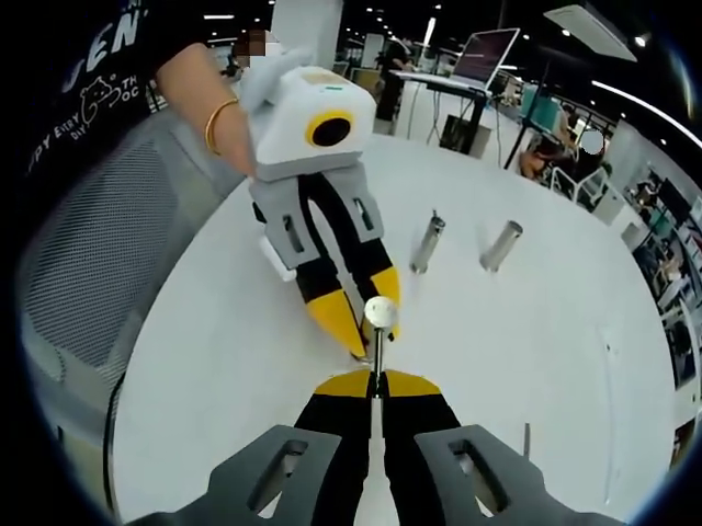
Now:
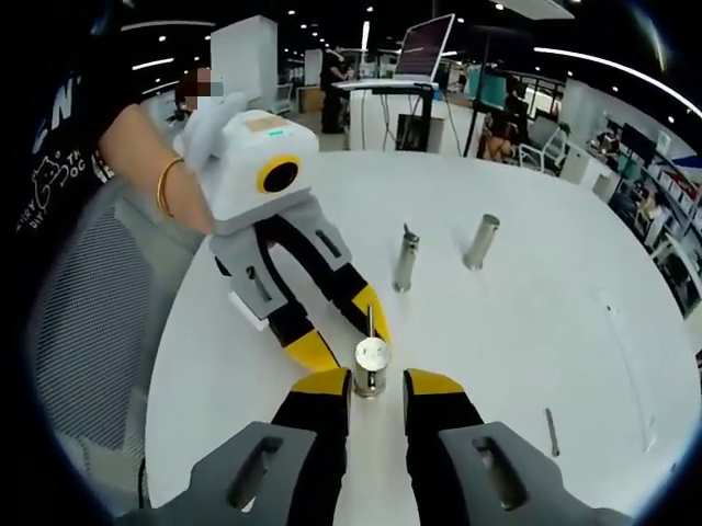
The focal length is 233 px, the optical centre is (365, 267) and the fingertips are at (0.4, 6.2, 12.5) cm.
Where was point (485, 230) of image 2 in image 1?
[507, 236]
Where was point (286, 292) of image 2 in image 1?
[320, 246]
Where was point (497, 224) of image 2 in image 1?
[520, 232]
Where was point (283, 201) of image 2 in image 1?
[329, 160]
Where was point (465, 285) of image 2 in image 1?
[477, 284]
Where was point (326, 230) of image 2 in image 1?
[364, 200]
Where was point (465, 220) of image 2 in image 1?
[491, 224]
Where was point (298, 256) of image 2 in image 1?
[331, 220]
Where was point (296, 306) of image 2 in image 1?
[328, 262]
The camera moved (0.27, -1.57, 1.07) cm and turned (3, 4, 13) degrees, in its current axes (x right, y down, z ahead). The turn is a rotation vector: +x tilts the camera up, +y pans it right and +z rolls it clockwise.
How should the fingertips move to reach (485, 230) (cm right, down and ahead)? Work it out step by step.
In image 1: (507, 236)
Lens distortion: too large to triangulate
Depth: about 21.2 cm
Right of the camera: about 12.1 cm
Down from the camera: about -3.8 cm
From the fingertips = (right, down, depth) - fingertips = (12.1, -3.8, 21.2) - (0.4, 6.2, 12.5) = (11.7, -10.0, 8.7) cm
Would closing now pinch that exact spot? no
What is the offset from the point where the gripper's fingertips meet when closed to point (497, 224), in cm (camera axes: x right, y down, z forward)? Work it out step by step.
In image 1: (520, 232)
Lens distortion: too large to triangulate
Depth: about 20.3 cm
Right of the camera: about 13.1 cm
Down from the camera: about -4.4 cm
From the fingertips = (right, down, depth) - fingertips = (13.1, -4.4, 20.3) - (0.4, 6.2, 12.5) = (12.7, -10.6, 7.8) cm
Would closing now pinch that exact spot? no
